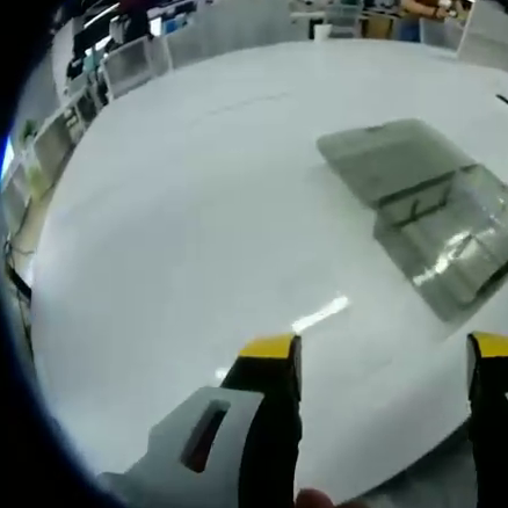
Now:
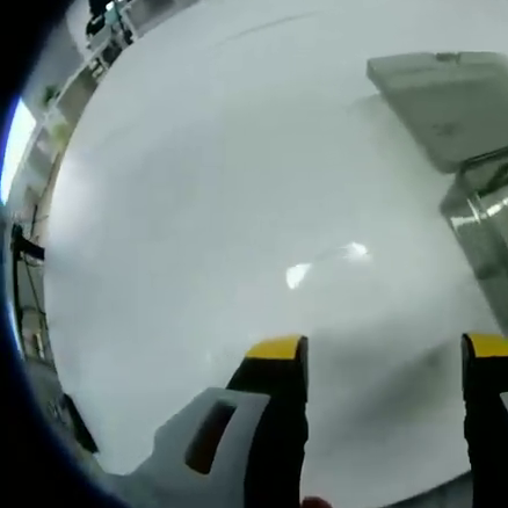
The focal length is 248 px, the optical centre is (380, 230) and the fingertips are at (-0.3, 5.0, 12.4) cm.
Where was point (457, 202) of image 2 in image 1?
[383, 230]
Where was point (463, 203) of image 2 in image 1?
[387, 230]
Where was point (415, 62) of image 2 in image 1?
[352, 136]
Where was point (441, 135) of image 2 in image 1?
[370, 184]
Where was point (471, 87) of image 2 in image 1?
[393, 148]
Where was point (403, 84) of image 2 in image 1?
[342, 153]
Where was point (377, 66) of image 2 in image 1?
[323, 143]
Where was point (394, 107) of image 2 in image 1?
[336, 170]
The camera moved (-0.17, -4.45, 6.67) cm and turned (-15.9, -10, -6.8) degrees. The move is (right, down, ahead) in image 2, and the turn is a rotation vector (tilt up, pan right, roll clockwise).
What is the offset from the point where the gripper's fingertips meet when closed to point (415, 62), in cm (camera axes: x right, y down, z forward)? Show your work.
Match in image 1: (352, 136)
Lens distortion: too large to triangulate
Depth by eye: about 17.5 cm
Right of the camera: about 3.1 cm
Down from the camera: about -14.5 cm
Offset = (right, down, depth) - fingertips = (3.1, -14.5, 17.5) - (-0.3, 5.0, 12.4) = (3.4, -19.5, 5.1) cm
Between the fingers? no
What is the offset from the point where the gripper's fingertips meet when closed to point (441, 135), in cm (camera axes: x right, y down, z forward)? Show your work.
Match in image 1: (370, 184)
Lens distortion: too large to triangulate
Depth by eye: about 15.2 cm
Right of the camera: about 4.0 cm
Down from the camera: about -6.3 cm
Offset = (right, down, depth) - fingertips = (4.0, -6.3, 15.2) - (-0.3, 5.0, 12.4) = (4.3, -11.3, 2.8) cm
Between the fingers? no
